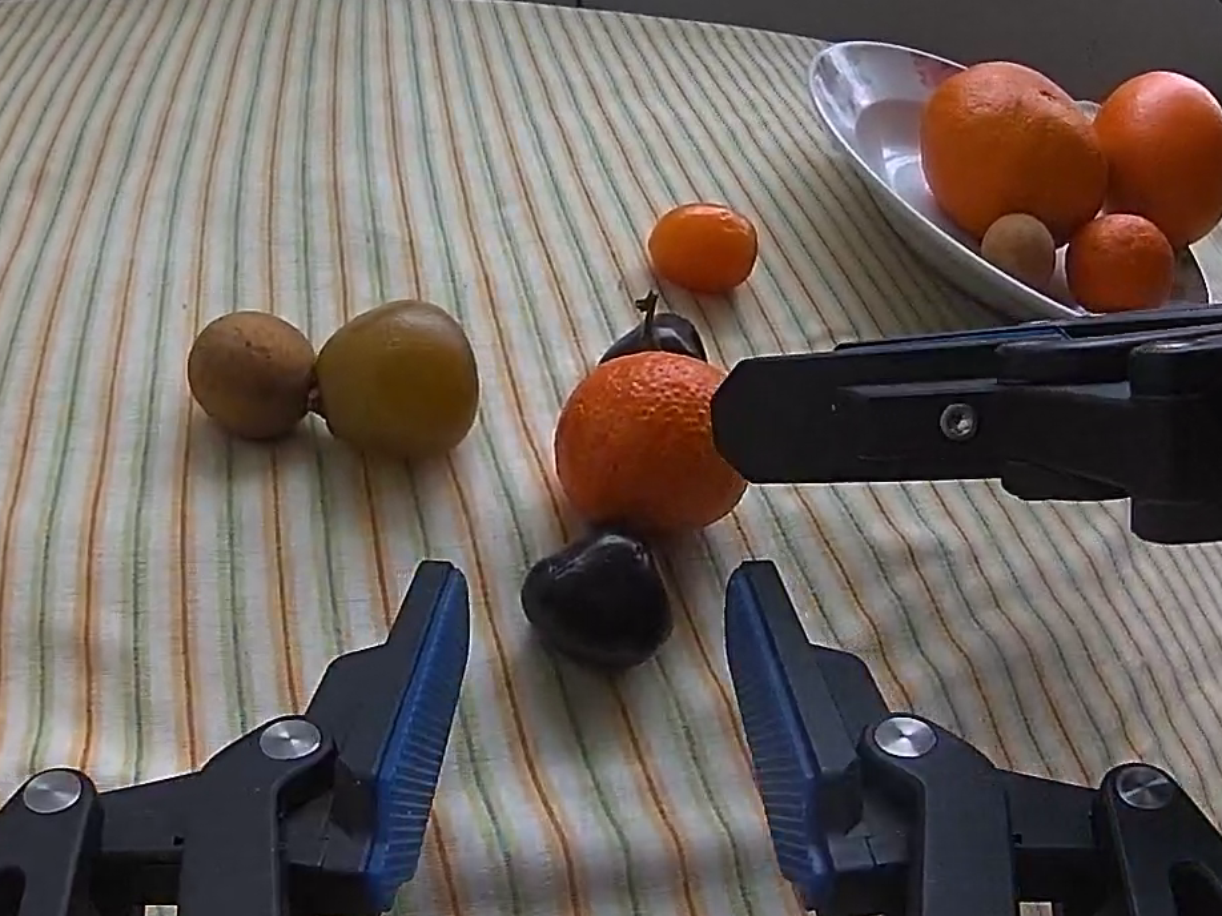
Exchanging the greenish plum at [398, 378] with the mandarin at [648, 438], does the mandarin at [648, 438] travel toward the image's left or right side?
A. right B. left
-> B.
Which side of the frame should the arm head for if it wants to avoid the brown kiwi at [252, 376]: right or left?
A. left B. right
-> B.
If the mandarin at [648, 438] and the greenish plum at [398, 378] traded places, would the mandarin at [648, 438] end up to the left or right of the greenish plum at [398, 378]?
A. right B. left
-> B.
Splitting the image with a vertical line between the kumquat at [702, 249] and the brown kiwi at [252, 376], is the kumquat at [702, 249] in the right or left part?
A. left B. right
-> B.
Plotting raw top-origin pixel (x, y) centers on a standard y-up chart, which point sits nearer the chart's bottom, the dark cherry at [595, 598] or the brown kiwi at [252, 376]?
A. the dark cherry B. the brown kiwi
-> B.
